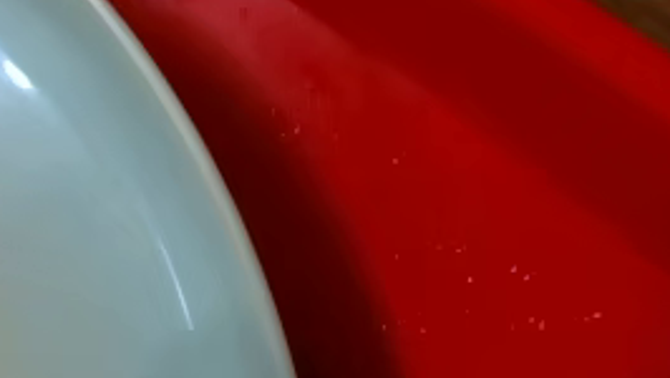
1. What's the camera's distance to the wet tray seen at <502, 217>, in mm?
99 mm
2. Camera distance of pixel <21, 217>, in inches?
4 in
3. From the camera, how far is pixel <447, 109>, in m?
0.10 m
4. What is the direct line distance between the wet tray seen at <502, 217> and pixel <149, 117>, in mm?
42 mm
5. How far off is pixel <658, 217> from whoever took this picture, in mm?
98 mm
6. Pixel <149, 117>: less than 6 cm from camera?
no
